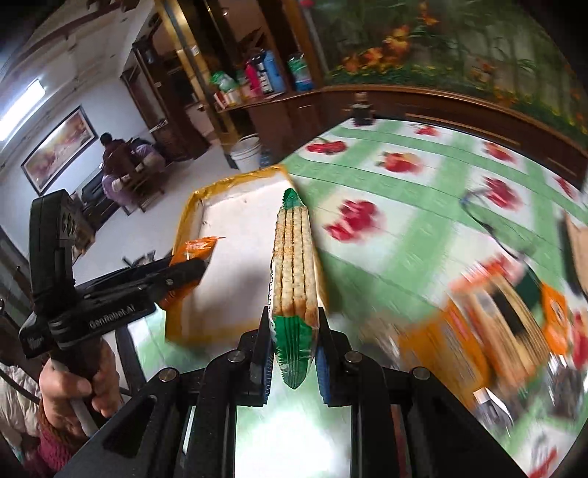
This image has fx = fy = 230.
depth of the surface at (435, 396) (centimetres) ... 5.2
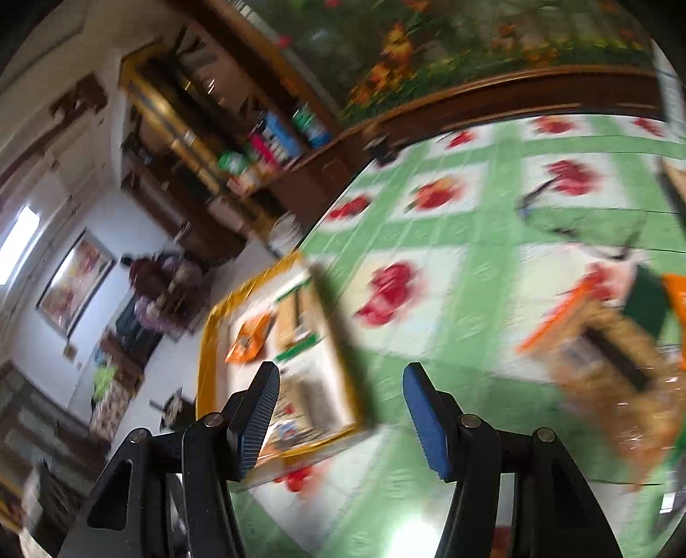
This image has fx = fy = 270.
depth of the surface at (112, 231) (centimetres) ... 349.9
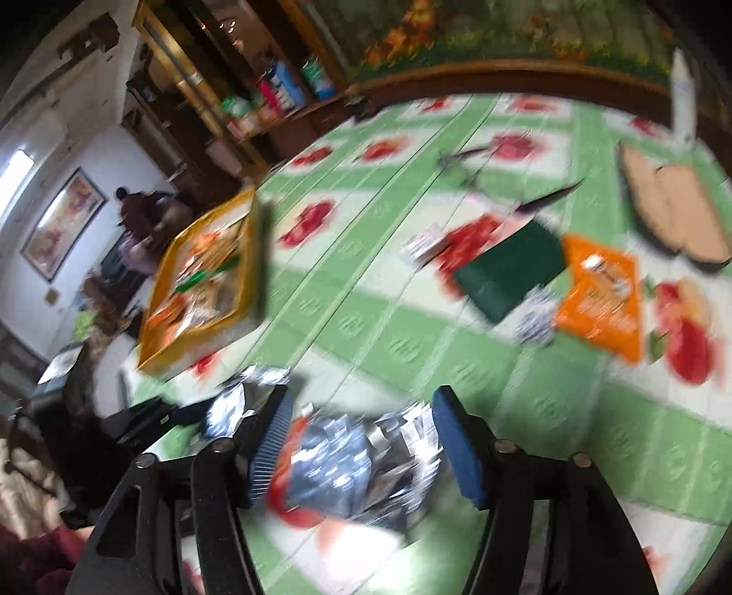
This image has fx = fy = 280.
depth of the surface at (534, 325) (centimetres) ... 13.9
